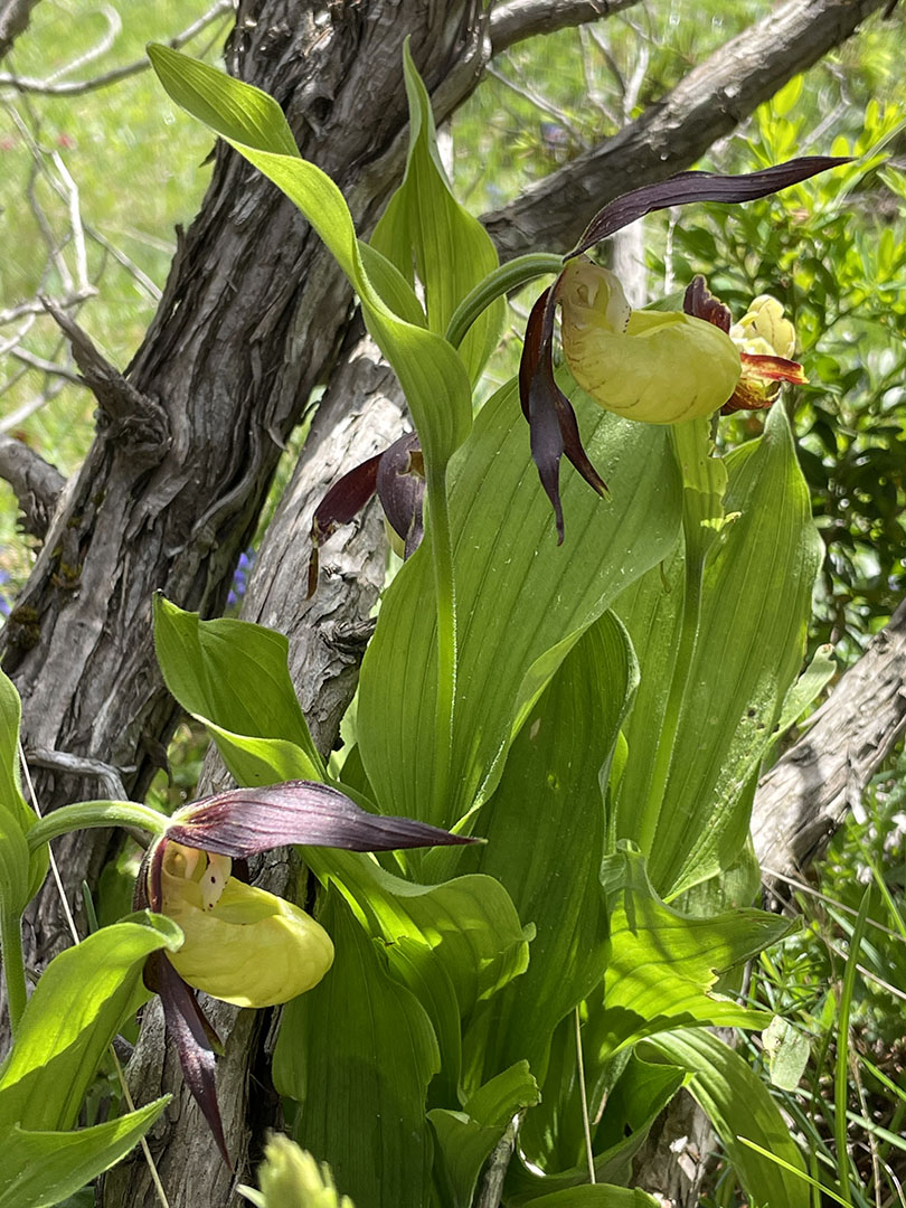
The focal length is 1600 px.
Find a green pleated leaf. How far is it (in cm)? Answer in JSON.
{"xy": [720, 664], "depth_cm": 29.8}
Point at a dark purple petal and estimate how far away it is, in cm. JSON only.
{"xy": [298, 821], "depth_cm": 22.4}
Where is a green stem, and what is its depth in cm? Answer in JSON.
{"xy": [443, 634], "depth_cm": 26.1}
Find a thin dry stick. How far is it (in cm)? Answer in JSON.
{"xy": [584, 1101], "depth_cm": 24.9}
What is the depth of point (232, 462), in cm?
39.0
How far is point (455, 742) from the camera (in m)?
0.277
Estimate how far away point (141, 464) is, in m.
0.380
